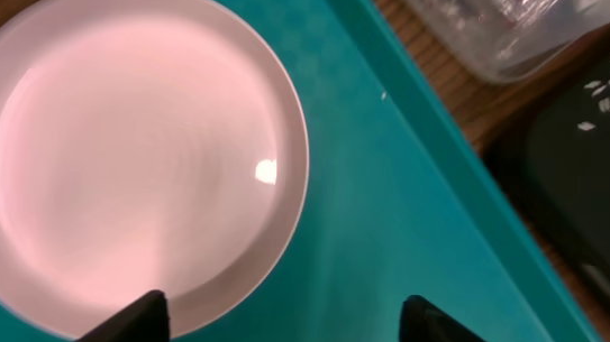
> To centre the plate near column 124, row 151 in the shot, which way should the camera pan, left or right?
left
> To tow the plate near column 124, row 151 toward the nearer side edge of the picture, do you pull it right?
no
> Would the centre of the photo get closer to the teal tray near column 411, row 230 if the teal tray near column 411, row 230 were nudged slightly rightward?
no
